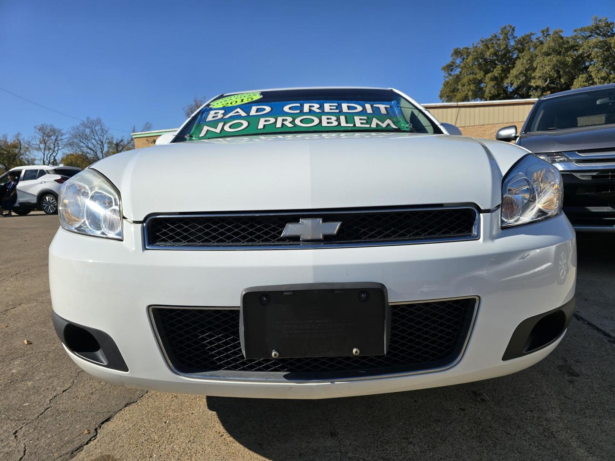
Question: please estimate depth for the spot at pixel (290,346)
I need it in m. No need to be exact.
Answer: 1.48 m

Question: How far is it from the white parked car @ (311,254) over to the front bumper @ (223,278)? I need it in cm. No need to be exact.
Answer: 27 cm

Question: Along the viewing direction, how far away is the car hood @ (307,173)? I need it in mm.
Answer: 1549 mm

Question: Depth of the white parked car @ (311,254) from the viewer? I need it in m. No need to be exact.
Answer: 1.47 m

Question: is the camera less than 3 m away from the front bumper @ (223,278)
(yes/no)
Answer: yes

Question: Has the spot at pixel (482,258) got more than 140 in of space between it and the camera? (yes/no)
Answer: no

